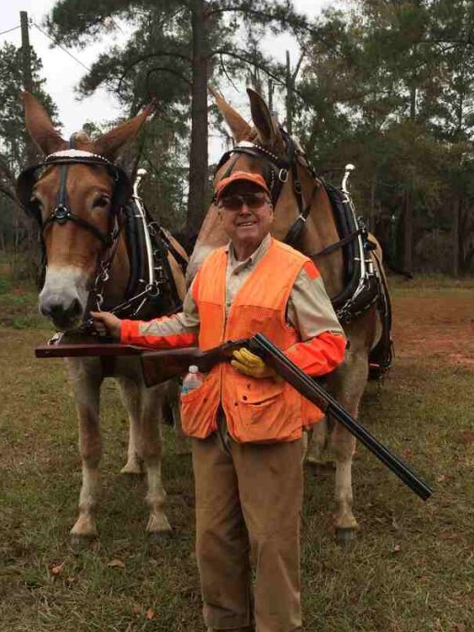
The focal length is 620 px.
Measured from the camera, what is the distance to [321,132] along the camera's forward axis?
17967 mm

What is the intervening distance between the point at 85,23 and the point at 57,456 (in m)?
10.0

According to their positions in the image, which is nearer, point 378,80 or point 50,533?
point 50,533

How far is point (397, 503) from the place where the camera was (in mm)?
4264

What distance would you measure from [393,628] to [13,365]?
7962mm

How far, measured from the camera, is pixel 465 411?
21.1 ft

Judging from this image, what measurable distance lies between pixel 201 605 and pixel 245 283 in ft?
5.57

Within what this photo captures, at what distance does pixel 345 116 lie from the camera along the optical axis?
20.2 metres

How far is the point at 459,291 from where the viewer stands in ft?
79.0

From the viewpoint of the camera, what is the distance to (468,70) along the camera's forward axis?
2454 cm

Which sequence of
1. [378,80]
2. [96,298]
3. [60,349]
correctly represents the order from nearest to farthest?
1. [60,349]
2. [96,298]
3. [378,80]

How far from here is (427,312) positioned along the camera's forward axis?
1641 cm

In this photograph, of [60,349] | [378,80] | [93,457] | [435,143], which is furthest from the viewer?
[435,143]

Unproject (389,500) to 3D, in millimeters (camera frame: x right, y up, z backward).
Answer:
(1100, -1324, -4329)

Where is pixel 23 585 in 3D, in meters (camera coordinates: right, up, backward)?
(-1.12, -1.41, -3.27)

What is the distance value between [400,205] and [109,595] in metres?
36.1

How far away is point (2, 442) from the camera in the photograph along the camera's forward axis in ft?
18.8

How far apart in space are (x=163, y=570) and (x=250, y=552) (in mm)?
966

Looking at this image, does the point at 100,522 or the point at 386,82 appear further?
the point at 386,82

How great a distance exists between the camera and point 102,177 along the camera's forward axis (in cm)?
312

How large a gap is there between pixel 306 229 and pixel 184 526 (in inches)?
80.3

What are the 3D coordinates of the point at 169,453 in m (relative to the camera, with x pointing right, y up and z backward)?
(-0.59, -1.21, -5.44)

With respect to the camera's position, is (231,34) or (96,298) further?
(231,34)
